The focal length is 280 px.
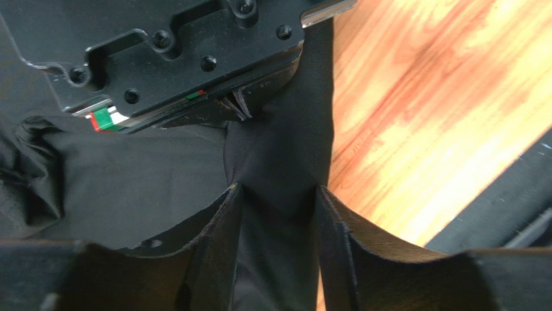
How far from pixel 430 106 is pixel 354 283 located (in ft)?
0.37

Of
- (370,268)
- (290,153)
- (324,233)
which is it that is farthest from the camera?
(290,153)

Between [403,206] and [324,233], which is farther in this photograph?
[403,206]

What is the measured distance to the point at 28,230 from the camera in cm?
21.4

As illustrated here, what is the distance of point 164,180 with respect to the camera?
19.7 centimetres

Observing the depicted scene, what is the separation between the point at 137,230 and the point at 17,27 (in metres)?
0.17

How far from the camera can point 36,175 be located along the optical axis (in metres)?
0.22

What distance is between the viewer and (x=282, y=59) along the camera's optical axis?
0.08 meters

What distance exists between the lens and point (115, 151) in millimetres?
205

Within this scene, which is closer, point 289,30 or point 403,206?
point 289,30

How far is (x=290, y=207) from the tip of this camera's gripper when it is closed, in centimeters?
1.1

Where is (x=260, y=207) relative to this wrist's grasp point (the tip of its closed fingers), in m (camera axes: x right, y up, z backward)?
(-0.010, -0.008, -0.003)

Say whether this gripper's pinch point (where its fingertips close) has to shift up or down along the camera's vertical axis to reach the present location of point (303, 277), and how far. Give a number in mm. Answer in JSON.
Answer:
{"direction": "down", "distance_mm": 48}

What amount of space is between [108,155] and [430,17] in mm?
227

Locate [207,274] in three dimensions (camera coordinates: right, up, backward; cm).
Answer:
(-2.1, -3.4, -8.2)

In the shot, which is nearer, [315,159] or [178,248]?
[178,248]

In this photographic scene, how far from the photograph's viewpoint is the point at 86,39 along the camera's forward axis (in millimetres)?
67

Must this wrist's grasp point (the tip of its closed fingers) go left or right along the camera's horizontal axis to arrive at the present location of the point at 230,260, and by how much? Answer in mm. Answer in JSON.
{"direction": "left", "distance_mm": 20}

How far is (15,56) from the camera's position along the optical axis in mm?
220

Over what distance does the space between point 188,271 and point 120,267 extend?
2.5 centimetres

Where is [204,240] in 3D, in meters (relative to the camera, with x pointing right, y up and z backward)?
(-0.022, -0.023, -0.079)

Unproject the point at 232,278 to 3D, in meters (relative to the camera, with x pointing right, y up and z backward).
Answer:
(-0.021, -0.053, -0.124)

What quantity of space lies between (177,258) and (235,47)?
0.05m

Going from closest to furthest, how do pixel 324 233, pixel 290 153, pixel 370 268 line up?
pixel 370 268 → pixel 324 233 → pixel 290 153

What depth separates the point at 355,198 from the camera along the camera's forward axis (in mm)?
162

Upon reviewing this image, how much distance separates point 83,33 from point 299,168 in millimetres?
109

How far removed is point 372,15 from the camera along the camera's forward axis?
150 mm
